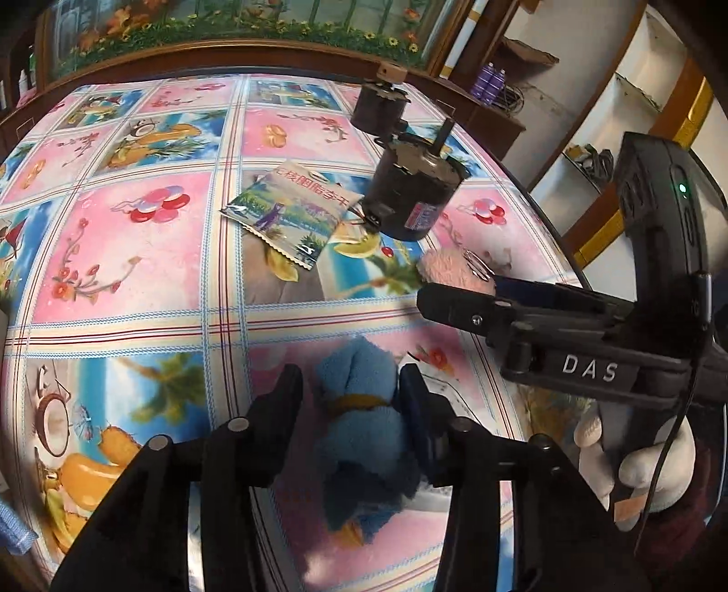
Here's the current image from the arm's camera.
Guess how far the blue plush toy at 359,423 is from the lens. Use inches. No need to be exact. 4
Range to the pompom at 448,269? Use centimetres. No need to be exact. 16
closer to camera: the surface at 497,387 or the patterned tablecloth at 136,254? patterned tablecloth at 136,254
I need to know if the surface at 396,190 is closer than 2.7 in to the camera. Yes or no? No
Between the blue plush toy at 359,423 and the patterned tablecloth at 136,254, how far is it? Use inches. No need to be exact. 6
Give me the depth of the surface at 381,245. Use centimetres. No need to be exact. 19
